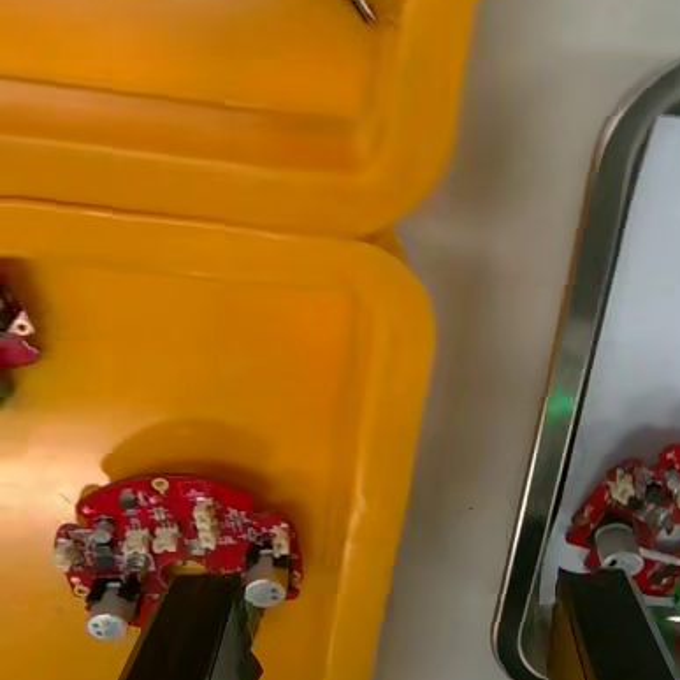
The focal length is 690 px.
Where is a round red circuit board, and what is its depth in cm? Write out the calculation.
Pixel: (144, 528)
Opposite edges: (58, 566), (290, 524)
Size in pixels = sqrt((290 - 58)**2 + (566 - 524)**2) = 236 px
Actual size ~ 8.9 cm
Distance = focal length * actual size / size in pixels = 690 * 8.9 / 236 = 26.0 cm
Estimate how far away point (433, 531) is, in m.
0.29
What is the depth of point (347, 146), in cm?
19.6
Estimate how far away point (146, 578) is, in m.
0.27
